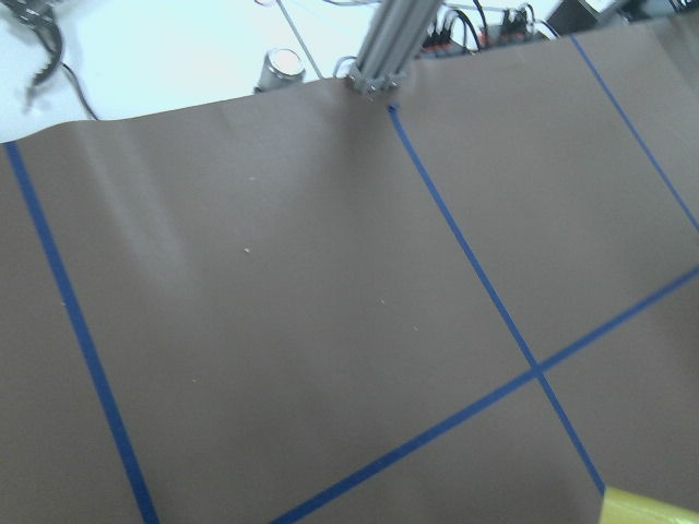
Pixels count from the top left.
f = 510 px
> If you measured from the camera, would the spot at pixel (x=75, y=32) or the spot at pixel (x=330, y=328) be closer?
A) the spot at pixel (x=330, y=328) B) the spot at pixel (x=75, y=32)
A
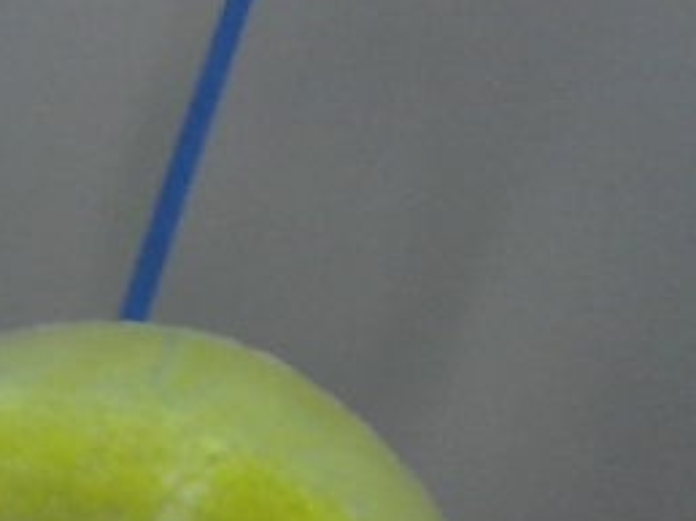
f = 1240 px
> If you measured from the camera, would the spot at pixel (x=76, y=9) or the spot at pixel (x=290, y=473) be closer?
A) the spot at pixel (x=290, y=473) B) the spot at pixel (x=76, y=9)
A
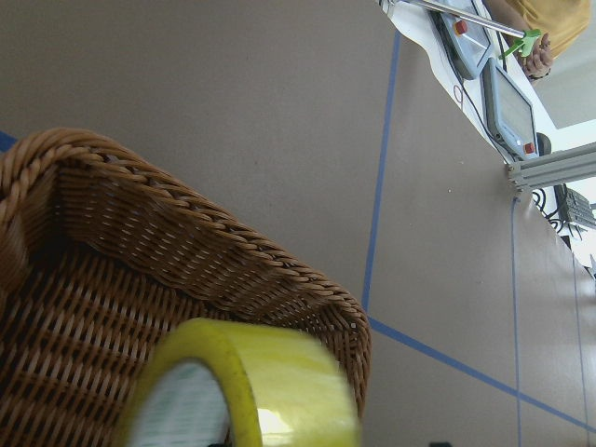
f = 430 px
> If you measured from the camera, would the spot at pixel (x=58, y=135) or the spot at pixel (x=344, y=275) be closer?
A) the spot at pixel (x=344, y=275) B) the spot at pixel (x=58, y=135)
B
